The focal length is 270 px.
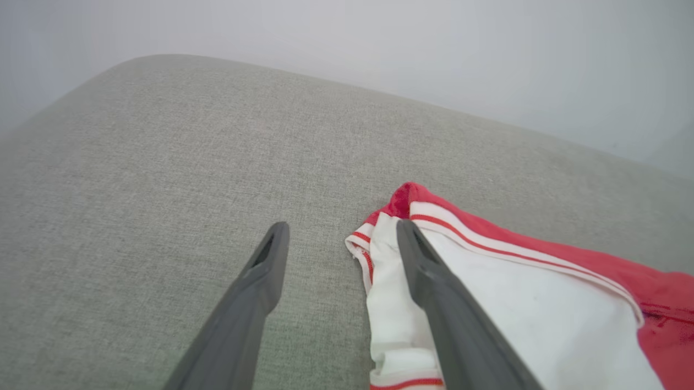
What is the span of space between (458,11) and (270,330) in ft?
1.66

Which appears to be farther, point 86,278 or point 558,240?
point 558,240

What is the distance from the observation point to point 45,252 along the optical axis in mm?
147

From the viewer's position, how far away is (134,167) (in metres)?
0.20

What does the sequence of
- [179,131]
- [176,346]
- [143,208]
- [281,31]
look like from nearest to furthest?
[176,346], [143,208], [179,131], [281,31]

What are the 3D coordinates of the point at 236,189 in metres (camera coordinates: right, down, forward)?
(-0.080, -0.004, 0.196)

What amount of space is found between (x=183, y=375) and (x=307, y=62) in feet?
1.68

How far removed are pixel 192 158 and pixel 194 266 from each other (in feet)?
0.32

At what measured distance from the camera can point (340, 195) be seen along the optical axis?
208 mm

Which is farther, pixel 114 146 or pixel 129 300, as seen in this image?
pixel 114 146

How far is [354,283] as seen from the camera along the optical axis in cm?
16.5

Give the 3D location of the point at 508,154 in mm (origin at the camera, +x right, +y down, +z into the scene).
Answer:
(176, -45, 294)

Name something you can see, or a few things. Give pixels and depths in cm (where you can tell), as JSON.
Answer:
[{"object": "pale wall", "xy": [378, 31], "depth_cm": 44.3}, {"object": "garment", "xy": [542, 305]}, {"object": "grey counter", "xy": [157, 162], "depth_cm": 20.4}]

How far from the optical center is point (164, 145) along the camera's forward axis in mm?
218

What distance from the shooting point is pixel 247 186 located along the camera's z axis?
0.657ft

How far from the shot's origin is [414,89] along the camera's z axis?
511mm

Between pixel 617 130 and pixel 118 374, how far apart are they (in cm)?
84.1

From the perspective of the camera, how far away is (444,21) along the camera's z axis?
1.411ft
